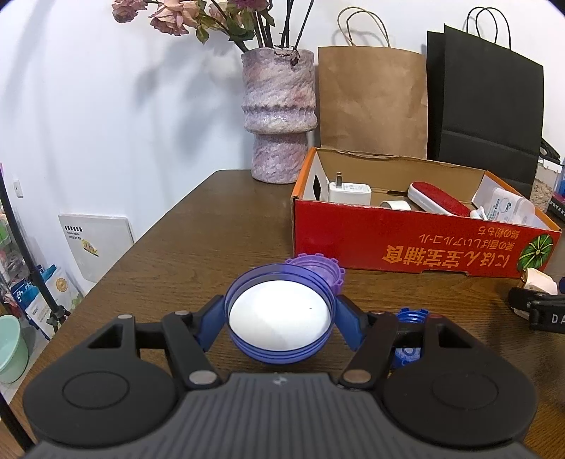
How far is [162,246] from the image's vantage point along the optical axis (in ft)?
0.968

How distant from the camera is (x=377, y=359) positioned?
0.067 metres

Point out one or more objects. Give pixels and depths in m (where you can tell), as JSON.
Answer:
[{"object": "brown paper bag", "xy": [371, 102], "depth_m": 0.403}, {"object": "large blue lid", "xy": [279, 316], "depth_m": 0.140}, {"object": "brown table", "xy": [198, 233], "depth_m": 0.319}, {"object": "purple cap", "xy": [323, 270]}, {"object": "black paper bag", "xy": [484, 102], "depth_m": 0.315}, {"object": "small blue cap", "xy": [410, 316]}]

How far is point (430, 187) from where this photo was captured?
14.30 inches

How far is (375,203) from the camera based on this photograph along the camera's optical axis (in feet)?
1.284

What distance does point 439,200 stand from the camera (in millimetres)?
328

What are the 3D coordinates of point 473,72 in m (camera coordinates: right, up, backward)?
(0.331, 0.282, -0.296)

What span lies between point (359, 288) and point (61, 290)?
4.155 feet

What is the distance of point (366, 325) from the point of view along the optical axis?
10.3 centimetres

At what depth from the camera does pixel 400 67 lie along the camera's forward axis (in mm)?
361

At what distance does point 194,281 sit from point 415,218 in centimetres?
21.1

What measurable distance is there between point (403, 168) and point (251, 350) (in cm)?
39.0

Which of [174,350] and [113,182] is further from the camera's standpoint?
[113,182]

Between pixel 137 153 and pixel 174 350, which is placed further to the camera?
pixel 137 153

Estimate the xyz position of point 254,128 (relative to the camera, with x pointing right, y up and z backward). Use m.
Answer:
(-0.045, 0.177, -0.408)

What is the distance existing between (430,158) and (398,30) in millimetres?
273

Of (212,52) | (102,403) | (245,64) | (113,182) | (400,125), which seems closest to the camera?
(102,403)

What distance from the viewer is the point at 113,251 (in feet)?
2.581
